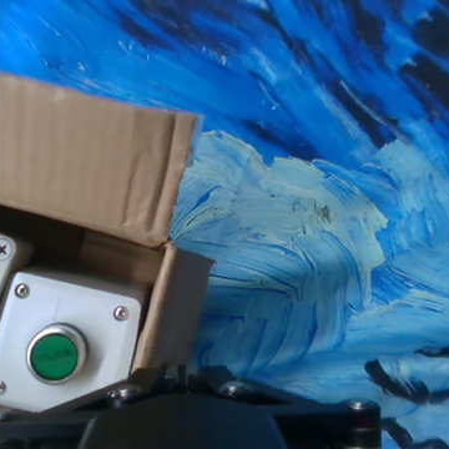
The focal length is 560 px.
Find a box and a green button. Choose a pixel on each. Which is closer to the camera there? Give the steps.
Box: pixel (50, 162), depth: about 22.3 cm
Green button: pixel (55, 353), depth: about 28.5 cm
Compare the depths: 22.3 < 28.5
Answer: box
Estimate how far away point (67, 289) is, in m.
0.297
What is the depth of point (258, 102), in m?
0.384
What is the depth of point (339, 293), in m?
0.378
